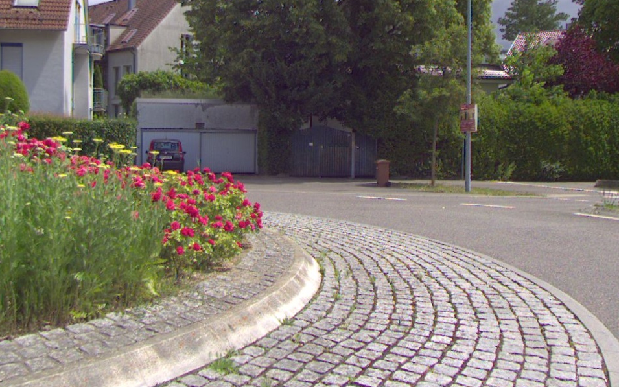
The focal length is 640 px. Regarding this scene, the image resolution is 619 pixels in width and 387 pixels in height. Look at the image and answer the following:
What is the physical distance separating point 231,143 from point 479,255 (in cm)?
2364

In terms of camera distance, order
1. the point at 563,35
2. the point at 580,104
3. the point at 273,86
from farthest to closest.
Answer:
the point at 563,35, the point at 580,104, the point at 273,86

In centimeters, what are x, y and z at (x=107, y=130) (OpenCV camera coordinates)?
(-798, -237, 2462)

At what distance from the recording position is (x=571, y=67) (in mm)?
32032

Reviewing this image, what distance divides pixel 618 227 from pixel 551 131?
1845 centimetres

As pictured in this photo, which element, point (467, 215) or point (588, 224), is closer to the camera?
point (588, 224)

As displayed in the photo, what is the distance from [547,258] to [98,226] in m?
6.20

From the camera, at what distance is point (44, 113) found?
24089 mm

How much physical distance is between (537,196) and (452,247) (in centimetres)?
1061

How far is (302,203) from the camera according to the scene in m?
14.8

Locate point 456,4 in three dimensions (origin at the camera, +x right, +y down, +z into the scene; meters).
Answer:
(6.24, -7.71, 27.05)

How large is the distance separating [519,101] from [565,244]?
20490mm

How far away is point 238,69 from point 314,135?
4.18 metres

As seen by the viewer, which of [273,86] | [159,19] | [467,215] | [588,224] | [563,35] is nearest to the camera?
[588,224]

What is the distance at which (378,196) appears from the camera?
17.3 metres

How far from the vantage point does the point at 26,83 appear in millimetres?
28443

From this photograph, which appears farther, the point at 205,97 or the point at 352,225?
the point at 205,97

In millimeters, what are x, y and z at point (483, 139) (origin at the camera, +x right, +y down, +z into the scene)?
(7567, -2297, 28408)

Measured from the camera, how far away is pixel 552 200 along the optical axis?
16.8 metres

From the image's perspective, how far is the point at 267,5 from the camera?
27.3 metres

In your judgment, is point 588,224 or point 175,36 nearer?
point 588,224

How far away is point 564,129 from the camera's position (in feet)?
95.6

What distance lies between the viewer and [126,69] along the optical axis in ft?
132
